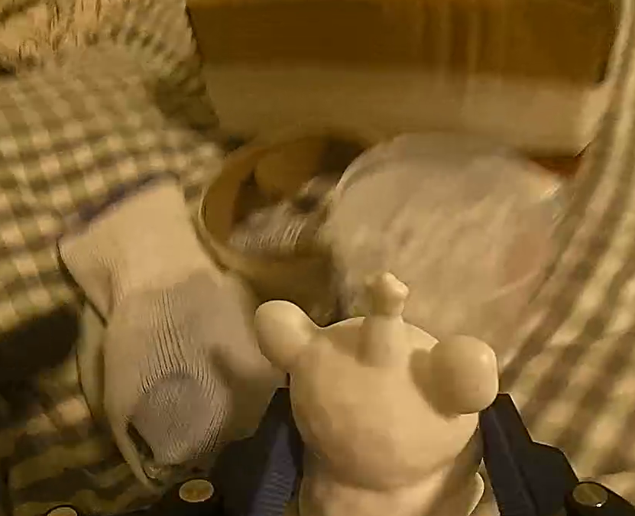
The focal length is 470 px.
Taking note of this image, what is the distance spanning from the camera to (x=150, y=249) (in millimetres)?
176

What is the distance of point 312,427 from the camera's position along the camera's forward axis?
95mm

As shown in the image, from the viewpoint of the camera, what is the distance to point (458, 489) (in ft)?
0.311

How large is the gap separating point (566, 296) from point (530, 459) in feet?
0.374

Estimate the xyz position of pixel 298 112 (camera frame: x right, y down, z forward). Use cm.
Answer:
(-1.2, -7.9, 24.9)

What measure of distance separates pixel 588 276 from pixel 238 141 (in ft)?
0.681

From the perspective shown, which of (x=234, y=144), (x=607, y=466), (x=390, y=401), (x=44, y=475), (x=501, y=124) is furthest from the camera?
(x=234, y=144)

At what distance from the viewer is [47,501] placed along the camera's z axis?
0.441ft

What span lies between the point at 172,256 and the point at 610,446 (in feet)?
0.557

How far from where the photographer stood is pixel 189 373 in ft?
0.455

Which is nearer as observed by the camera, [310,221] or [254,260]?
[254,260]

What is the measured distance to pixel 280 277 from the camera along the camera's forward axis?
17.6 cm

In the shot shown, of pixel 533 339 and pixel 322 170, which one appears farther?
pixel 322 170

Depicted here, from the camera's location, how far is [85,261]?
0.180 meters

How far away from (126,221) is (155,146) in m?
0.097

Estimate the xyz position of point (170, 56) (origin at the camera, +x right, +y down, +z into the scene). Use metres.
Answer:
(-0.125, -0.163, 0.350)

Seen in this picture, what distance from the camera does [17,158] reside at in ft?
0.709

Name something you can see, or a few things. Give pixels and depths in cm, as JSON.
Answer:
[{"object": "sock", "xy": [165, 334], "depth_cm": 14.4}, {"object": "white animal figurine", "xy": [387, 418], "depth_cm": 8.8}]
